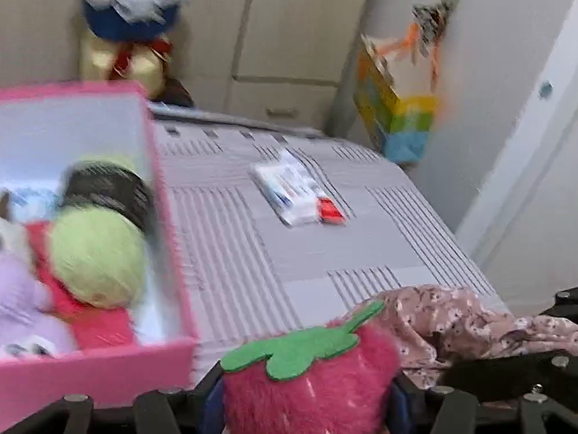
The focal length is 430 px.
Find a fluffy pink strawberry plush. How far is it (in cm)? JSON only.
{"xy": [304, 397], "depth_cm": 12.4}
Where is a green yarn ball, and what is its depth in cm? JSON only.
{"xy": [96, 251], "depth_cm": 27.3}
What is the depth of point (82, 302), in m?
0.304
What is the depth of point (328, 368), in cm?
13.1
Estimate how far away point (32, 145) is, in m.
0.357
